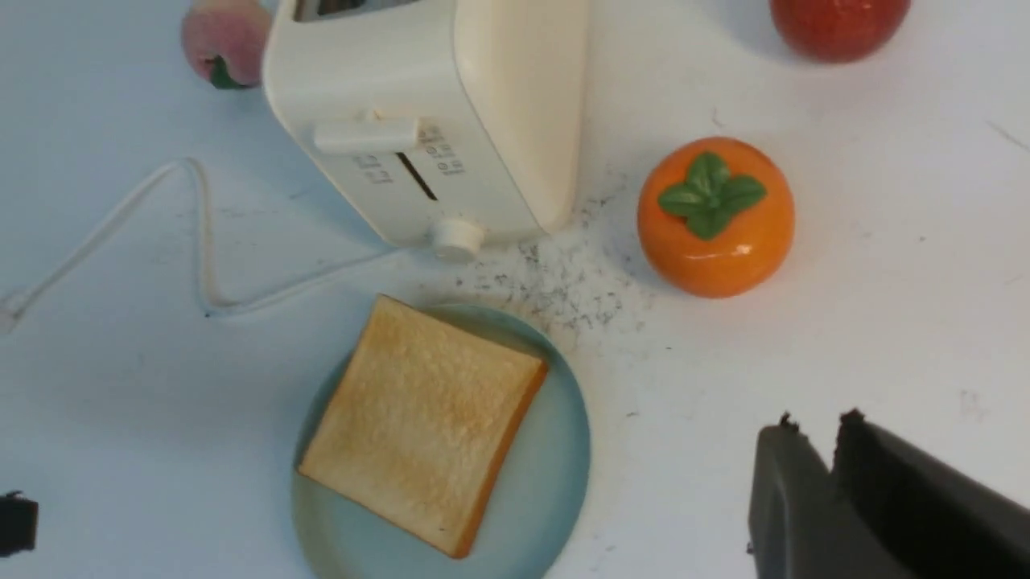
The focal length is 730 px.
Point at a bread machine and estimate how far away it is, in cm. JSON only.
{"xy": [423, 89], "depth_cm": 33.0}
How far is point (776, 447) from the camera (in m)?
0.100
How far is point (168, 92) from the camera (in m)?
0.683
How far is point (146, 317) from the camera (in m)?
0.565
